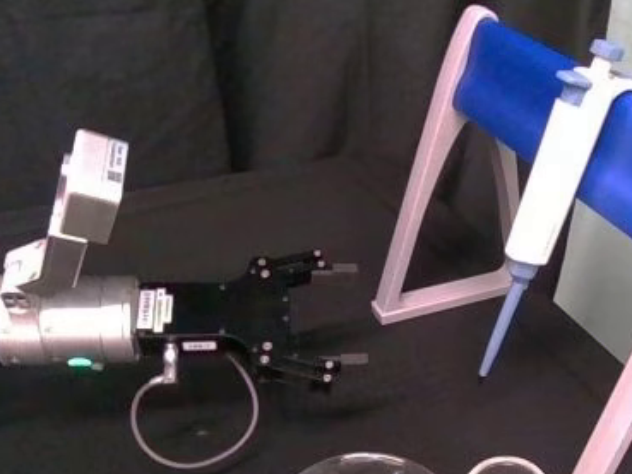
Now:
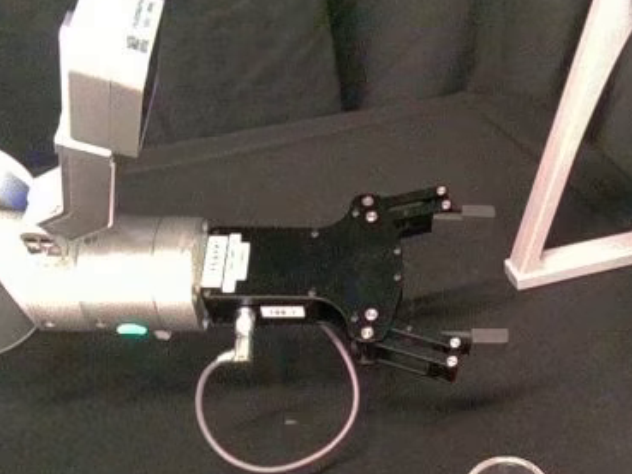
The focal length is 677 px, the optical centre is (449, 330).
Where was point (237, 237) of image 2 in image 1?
[162, 290]
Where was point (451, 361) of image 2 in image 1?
[327, 379]
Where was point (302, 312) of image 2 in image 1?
[214, 345]
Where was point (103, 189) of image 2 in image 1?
[74, 262]
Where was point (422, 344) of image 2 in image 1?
[306, 367]
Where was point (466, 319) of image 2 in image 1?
[340, 347]
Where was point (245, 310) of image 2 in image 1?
[171, 345]
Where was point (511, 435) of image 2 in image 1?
[375, 436]
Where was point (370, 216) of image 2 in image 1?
[264, 273]
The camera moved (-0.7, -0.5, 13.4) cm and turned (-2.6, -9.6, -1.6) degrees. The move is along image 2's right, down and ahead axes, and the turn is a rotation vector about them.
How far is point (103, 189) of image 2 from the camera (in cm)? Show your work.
Match in image 1: (74, 262)
Lens distortion: small
Without the rotation = (74, 262) rotated by (2.6, 9.6, 1.6) degrees = (211, 229)
Parallax in x = 211 - 103 = 108 px
Pixels from centre = 211 - 449 = -238 px
Depth = (focal length * move right - pixels from centre * move ahead) / parallax = (677 * (-0.7) - (-238) * 13.4) / 108 = (-473.9 - (-3189.2)) / 108 = 2715.3 / 108 = 25.1 cm
